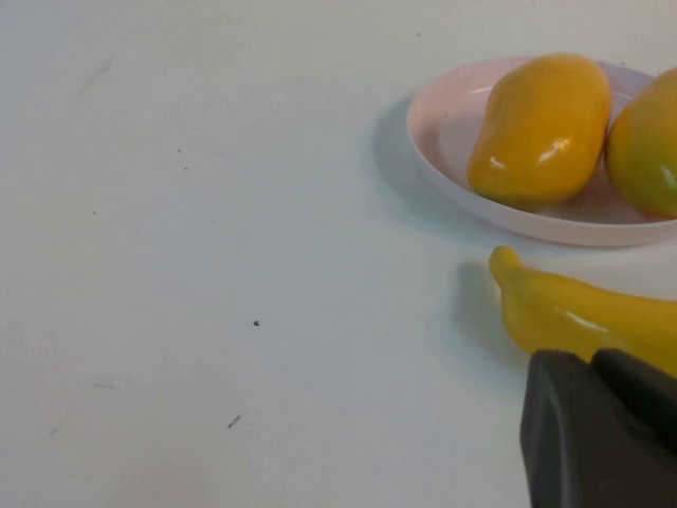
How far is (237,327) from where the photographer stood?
0.289 metres

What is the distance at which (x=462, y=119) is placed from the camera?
406mm

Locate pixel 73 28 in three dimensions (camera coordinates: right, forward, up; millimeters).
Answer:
(-226, 558, 203)

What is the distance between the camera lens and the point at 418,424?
9.74 inches

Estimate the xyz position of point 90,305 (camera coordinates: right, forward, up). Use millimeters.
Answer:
(-116, 305, -20)

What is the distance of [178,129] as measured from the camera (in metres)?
0.420

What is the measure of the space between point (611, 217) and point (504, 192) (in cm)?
6.2

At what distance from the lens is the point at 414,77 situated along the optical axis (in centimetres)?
45.4

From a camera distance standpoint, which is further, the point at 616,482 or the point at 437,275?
the point at 437,275

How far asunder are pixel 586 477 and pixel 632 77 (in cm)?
41.1

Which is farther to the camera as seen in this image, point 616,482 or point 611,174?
point 611,174

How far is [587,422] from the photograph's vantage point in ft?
0.272

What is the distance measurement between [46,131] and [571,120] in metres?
0.330

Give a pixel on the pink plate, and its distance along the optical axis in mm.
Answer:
(443,127), 400 mm

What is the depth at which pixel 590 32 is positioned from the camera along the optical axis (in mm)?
487

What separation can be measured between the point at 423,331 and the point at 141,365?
4.86 inches

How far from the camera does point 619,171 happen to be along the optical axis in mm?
314

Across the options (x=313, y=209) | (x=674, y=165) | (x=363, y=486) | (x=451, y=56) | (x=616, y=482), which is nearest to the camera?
(x=616, y=482)
